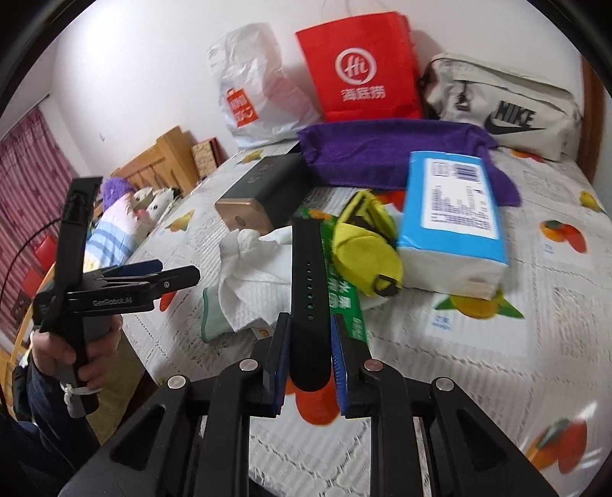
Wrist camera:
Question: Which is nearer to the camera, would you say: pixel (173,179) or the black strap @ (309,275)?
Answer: The black strap @ (309,275)

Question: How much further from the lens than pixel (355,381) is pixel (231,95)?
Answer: 37.2 cm

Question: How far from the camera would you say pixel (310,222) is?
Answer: 18.2 cm

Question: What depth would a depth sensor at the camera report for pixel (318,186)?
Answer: 34.9 cm

